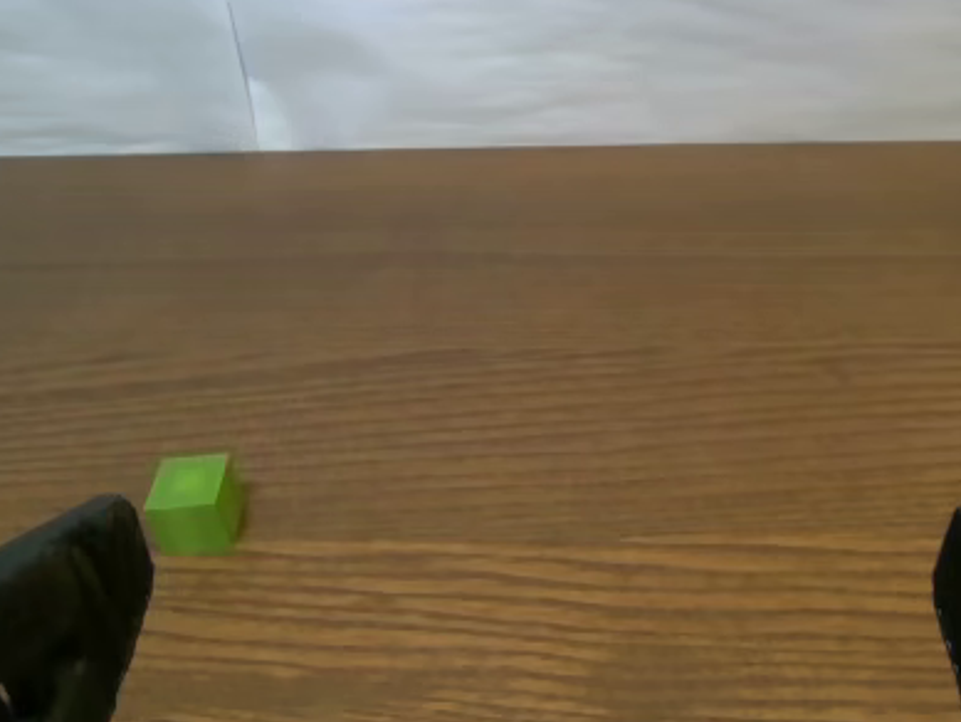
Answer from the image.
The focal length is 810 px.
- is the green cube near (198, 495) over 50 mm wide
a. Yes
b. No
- b.
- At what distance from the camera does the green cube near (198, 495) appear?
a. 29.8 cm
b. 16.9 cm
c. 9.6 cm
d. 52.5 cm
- a.
